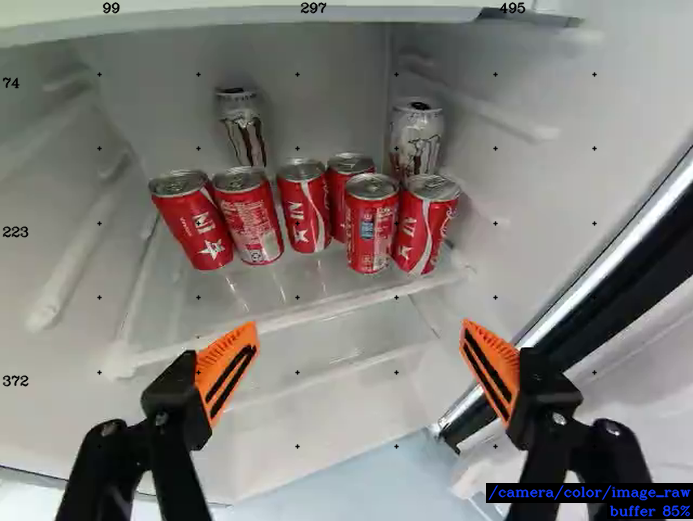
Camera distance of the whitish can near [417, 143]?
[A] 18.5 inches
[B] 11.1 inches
[B] 11.1 inches
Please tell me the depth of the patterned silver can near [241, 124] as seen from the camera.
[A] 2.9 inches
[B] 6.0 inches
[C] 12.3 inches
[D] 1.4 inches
[C] 12.3 inches
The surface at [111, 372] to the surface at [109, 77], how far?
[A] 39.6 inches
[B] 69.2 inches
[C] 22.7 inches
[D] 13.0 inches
[D] 13.0 inches
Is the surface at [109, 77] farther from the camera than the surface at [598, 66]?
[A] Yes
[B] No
[A] Yes
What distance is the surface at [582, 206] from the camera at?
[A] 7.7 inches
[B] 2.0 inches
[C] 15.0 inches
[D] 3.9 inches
[A] 7.7 inches
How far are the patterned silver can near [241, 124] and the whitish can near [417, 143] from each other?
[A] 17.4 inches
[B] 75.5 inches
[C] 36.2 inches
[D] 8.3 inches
[D] 8.3 inches
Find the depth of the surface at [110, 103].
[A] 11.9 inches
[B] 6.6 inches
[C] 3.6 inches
[A] 11.9 inches
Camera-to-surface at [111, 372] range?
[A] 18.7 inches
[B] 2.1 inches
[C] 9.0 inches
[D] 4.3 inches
[C] 9.0 inches
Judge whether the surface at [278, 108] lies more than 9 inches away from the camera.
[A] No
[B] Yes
[B] Yes
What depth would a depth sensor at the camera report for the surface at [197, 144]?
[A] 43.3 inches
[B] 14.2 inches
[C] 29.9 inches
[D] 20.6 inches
[B] 14.2 inches
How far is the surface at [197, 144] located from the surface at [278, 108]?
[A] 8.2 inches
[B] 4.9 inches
[B] 4.9 inches
